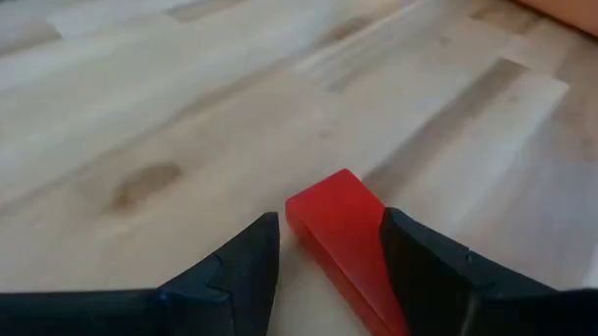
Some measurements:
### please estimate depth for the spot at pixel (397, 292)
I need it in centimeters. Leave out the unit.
9.1

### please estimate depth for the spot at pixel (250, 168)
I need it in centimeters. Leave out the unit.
13.5

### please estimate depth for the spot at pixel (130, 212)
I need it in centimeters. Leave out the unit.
12.1

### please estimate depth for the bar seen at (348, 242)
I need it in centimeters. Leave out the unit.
10.2

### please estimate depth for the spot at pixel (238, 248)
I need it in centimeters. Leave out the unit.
7.7

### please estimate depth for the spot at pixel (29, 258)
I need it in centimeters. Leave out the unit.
10.9

